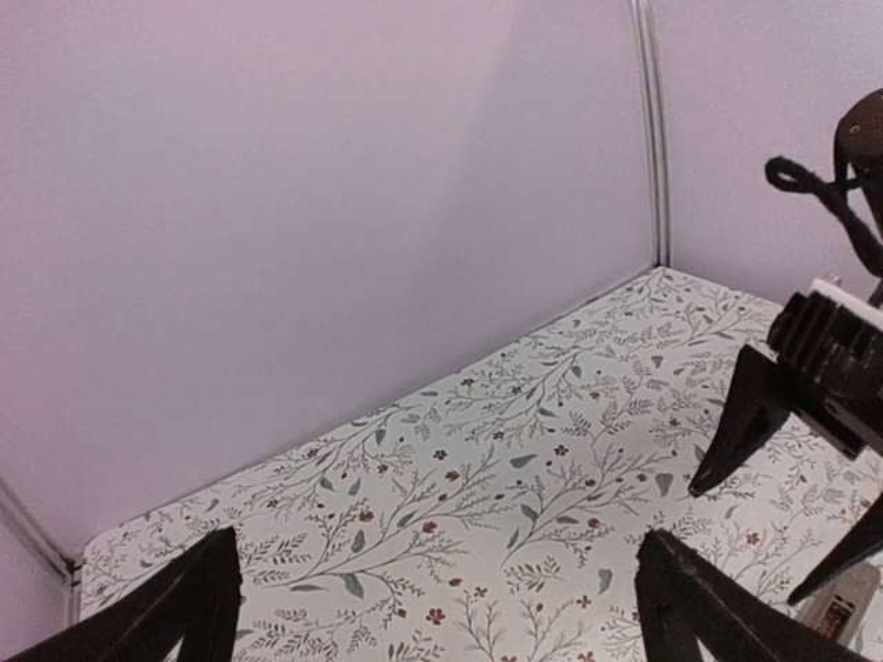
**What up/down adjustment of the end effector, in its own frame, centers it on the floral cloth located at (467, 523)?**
28.9 cm down.

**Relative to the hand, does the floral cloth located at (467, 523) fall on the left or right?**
Right.

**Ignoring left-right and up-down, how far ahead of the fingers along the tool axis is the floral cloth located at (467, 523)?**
Approx. 25.7 cm.

